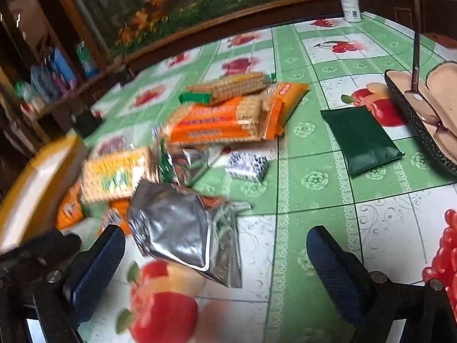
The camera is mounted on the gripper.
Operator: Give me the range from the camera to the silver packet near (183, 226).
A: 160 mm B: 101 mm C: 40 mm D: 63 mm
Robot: A
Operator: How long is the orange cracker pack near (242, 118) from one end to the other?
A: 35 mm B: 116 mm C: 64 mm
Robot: B
